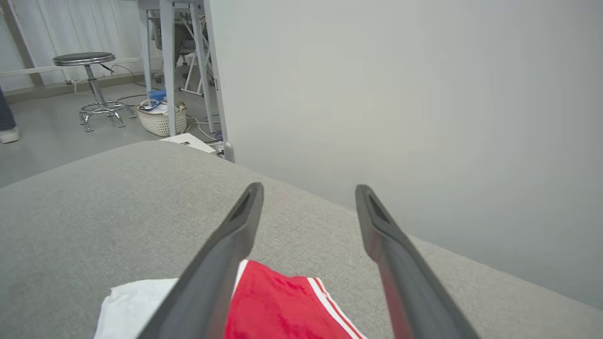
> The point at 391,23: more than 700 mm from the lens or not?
No.
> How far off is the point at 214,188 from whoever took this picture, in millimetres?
~391 mm.
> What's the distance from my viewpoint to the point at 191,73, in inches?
~96.3 in.
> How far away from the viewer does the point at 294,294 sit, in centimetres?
~22.2 cm.
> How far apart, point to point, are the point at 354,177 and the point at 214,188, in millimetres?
~346 mm.
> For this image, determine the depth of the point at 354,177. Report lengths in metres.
~0.590 m.
